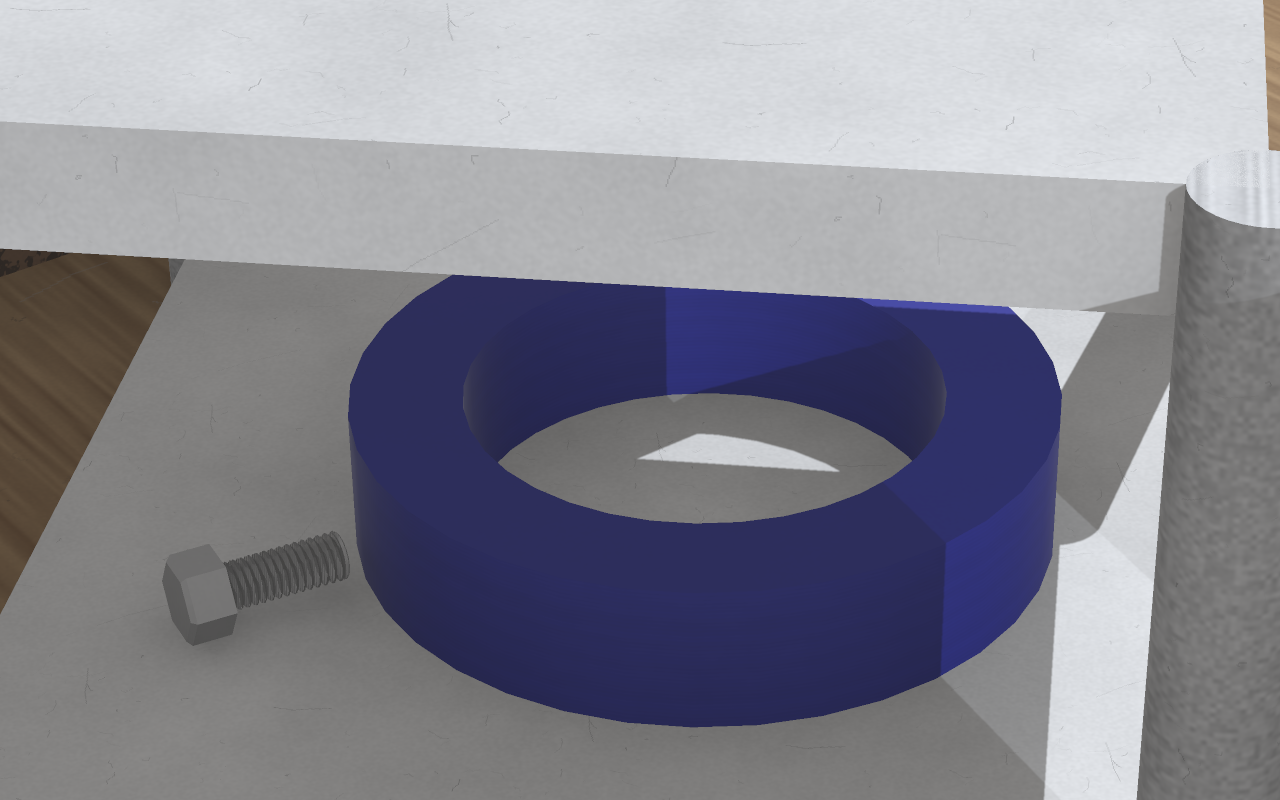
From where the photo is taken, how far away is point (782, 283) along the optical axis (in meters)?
0.335

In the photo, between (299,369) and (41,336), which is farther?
(41,336)

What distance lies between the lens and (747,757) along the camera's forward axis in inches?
19.32

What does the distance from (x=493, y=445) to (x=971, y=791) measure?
0.113m

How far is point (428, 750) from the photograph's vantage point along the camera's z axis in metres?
0.493

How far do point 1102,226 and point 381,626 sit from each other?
0.713 ft

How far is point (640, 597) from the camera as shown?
1.595 ft

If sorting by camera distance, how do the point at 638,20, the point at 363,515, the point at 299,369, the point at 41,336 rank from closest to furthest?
the point at 638,20, the point at 363,515, the point at 299,369, the point at 41,336

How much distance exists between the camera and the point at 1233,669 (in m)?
0.342

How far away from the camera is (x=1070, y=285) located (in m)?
0.330

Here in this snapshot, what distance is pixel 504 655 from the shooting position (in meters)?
0.501

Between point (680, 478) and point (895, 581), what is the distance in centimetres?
7.1

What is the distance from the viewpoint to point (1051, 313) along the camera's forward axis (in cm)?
59.8

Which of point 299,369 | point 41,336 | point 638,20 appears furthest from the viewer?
point 41,336

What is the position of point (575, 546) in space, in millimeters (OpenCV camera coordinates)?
(-9, 21, 495)

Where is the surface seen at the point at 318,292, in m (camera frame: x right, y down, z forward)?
(-0.058, -0.019, 0.608)

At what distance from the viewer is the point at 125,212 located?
34.1 cm

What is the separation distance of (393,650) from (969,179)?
210mm

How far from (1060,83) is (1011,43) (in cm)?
1.0

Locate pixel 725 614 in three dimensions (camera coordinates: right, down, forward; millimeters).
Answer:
(12, 31, 487)

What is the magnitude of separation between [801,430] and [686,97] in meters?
0.230

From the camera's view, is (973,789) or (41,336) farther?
(41,336)
